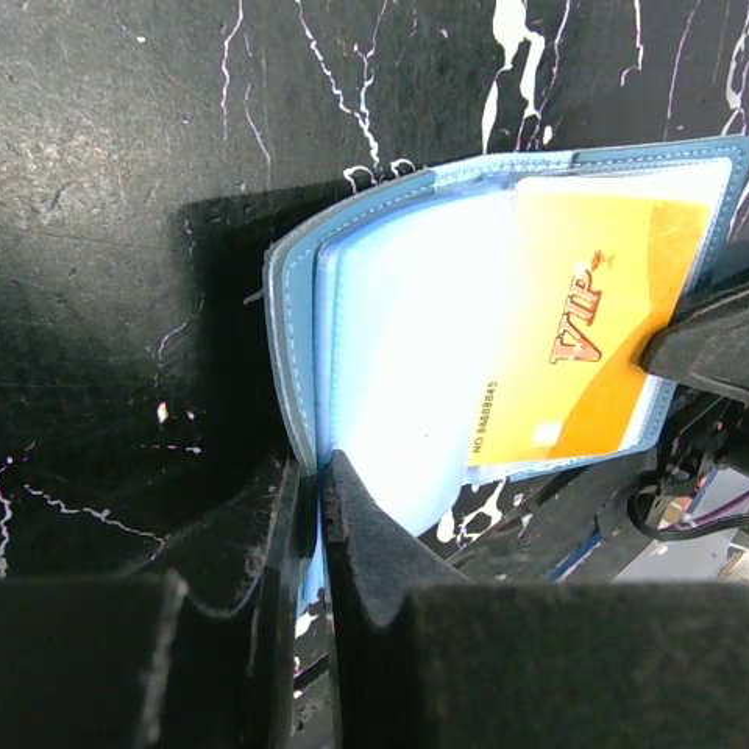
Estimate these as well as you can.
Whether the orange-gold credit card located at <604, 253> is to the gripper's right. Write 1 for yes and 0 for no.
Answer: 1
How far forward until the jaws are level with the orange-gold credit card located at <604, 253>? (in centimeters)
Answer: About 4.8 centimeters
